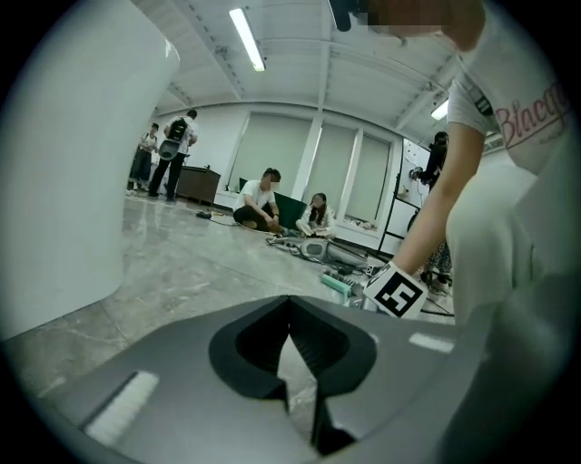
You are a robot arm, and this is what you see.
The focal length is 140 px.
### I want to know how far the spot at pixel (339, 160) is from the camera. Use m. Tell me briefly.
The depth is 2.58 m.

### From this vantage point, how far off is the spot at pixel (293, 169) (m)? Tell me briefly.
Close to 2.73 m.

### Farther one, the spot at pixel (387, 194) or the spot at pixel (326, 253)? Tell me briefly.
The spot at pixel (387, 194) is more distant.

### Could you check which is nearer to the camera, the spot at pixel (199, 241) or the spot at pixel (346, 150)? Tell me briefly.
The spot at pixel (199, 241) is nearer the lens.

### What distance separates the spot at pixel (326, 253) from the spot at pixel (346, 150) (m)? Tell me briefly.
They're about 2.64 m apart.

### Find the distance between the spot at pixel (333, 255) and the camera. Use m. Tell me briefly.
Its depth is about 0.96 m.

